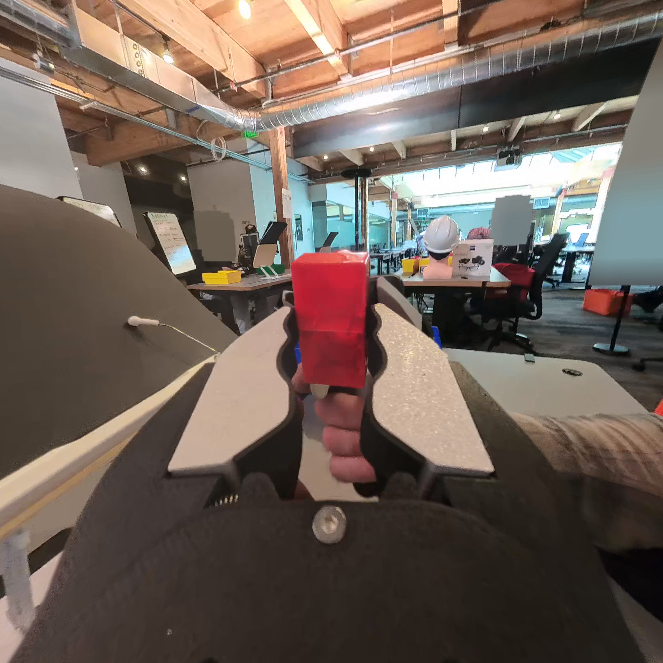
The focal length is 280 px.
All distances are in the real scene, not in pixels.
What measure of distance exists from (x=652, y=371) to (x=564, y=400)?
2.578 metres

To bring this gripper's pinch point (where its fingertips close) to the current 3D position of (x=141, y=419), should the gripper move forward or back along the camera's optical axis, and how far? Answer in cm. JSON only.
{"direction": "forward", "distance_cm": 6.6}

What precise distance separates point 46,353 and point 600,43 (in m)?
4.437

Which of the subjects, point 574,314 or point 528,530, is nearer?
point 528,530

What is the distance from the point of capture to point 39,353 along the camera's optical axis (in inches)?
8.13

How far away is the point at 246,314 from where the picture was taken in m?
2.728

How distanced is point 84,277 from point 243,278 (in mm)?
2916

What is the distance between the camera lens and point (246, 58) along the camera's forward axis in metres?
3.563

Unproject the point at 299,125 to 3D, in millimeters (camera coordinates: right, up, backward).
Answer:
(-498, 3209, -4334)

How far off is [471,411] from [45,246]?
40.1 cm

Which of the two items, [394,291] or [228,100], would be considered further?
[228,100]

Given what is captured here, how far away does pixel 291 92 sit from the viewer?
3982 mm

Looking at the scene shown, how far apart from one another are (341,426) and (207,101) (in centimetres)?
448.6

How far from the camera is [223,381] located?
84 mm

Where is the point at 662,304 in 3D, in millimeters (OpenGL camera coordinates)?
(4090, 335, -3433)

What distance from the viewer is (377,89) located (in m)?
3.238

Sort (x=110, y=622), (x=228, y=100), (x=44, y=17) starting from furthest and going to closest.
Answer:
1. (x=228, y=100)
2. (x=44, y=17)
3. (x=110, y=622)

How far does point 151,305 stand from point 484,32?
4674 mm

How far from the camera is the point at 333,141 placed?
4192 mm

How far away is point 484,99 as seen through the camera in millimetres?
3377

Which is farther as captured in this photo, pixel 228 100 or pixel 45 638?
pixel 228 100

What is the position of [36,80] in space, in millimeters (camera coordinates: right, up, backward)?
(-3234, 2749, -3048)

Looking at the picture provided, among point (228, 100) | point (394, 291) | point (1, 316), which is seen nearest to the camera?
point (394, 291)

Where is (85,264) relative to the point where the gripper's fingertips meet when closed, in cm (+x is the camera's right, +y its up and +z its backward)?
(-26.1, 6.1, -15.1)

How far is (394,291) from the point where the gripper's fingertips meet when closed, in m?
0.034

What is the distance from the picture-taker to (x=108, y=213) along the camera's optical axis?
4.058 ft

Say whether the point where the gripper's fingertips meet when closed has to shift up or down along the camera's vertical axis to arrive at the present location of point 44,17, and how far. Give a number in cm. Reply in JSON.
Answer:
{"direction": "up", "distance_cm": 231.3}
